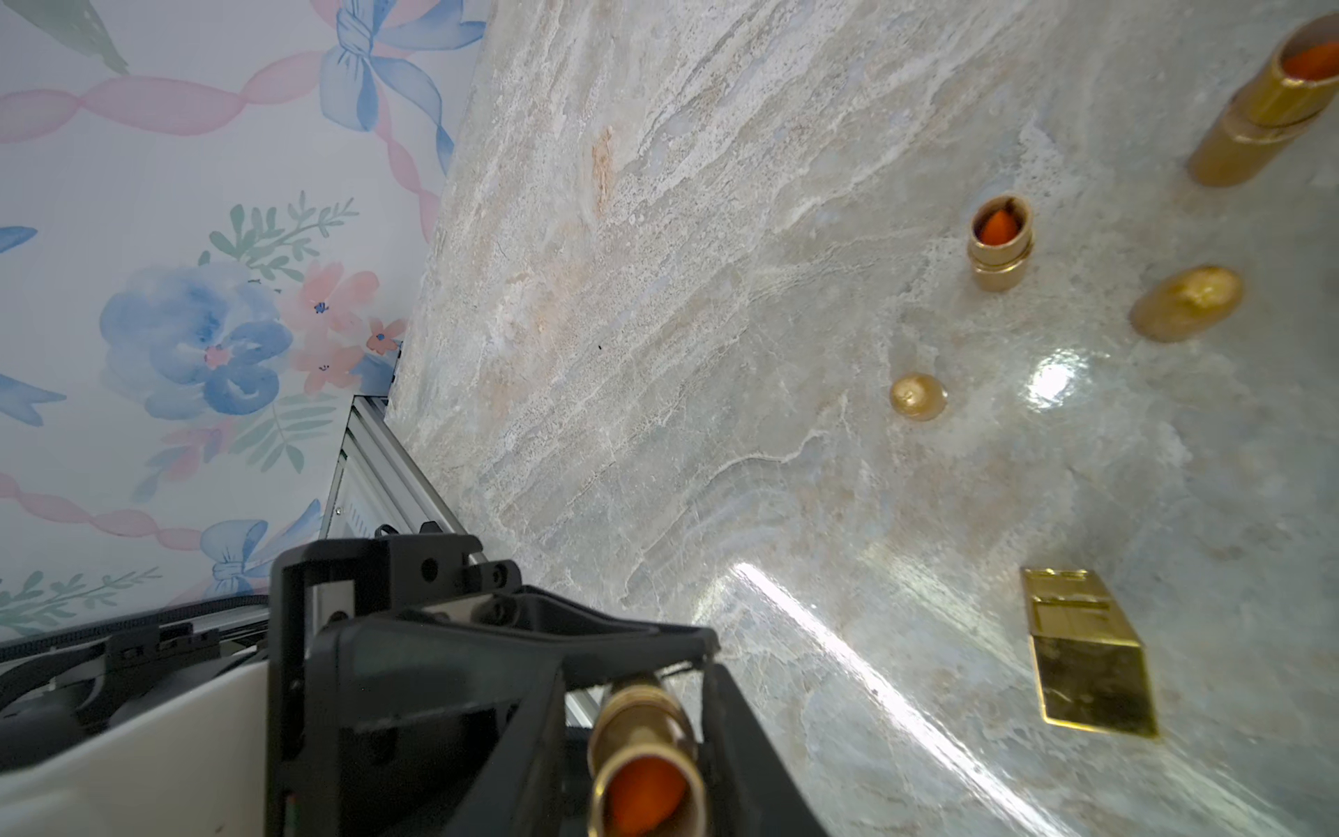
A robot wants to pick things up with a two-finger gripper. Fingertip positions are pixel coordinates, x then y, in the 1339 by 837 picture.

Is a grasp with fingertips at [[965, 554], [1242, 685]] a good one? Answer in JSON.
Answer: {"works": true}

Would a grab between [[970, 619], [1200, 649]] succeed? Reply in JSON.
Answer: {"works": true}

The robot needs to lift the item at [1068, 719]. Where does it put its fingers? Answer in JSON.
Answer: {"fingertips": [[983, 626], [1181, 656]]}

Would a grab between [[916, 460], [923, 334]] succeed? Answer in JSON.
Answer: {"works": true}

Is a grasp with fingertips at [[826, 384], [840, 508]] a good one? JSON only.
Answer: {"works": false, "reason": "misses"}

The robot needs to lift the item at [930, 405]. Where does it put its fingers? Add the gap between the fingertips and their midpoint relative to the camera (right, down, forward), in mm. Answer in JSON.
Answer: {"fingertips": [[923, 355], [923, 440]], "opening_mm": 35, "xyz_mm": [123, -9, 204]}

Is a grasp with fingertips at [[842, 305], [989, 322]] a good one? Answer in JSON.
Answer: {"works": false, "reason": "slips"}

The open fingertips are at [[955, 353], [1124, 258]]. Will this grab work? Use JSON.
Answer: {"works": false, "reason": "slips"}

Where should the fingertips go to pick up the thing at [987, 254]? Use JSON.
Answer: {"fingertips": [[937, 261], [1068, 243]]}

